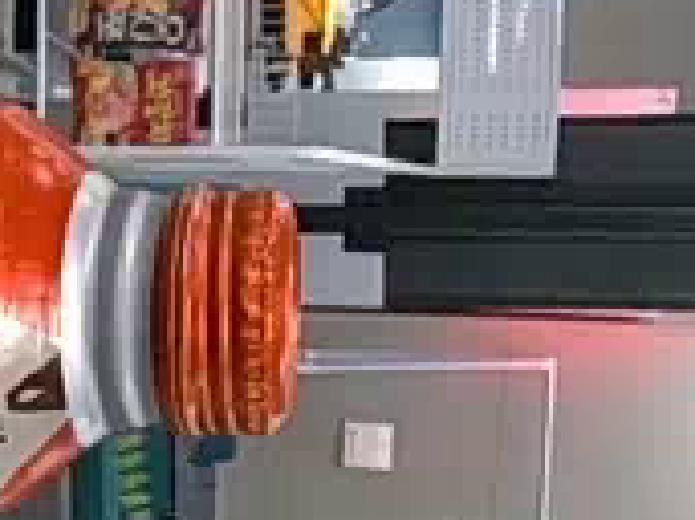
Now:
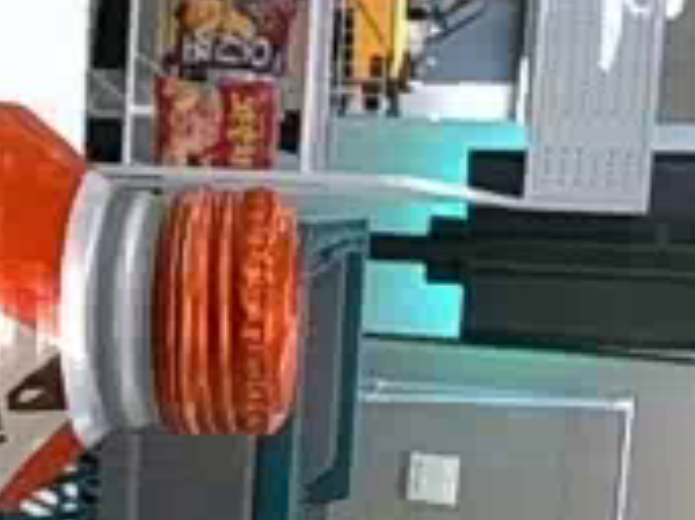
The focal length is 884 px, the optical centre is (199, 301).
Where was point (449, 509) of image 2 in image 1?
[384, 475]
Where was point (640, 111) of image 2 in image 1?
[544, 78]
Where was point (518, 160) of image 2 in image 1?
[430, 128]
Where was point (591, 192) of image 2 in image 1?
[501, 157]
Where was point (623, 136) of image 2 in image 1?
[530, 101]
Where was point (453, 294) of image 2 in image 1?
[373, 262]
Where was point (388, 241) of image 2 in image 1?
[308, 213]
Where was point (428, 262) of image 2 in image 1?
[347, 231]
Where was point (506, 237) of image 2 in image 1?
[423, 205]
